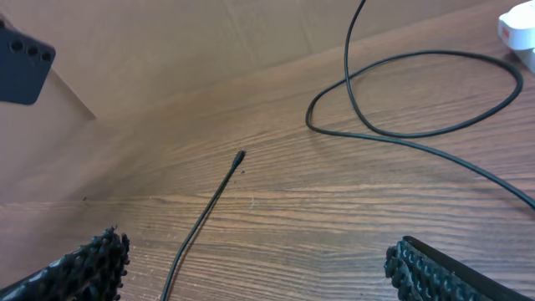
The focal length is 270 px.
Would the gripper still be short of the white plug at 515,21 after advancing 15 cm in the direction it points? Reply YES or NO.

YES

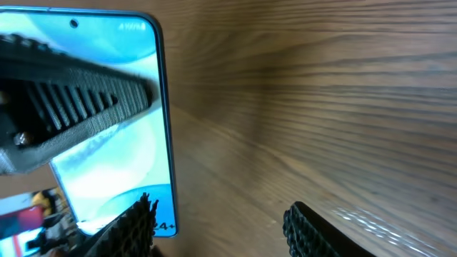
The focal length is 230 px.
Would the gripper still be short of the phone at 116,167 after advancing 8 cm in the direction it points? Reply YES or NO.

NO

